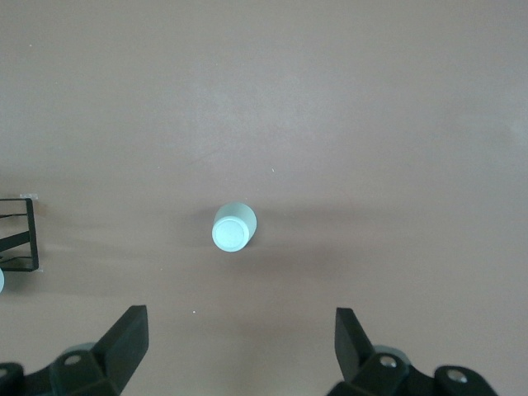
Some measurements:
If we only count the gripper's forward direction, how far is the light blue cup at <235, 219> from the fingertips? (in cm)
32.0 cm
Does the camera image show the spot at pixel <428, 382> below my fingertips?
yes
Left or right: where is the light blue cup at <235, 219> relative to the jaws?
left
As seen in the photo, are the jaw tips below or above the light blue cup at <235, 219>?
below
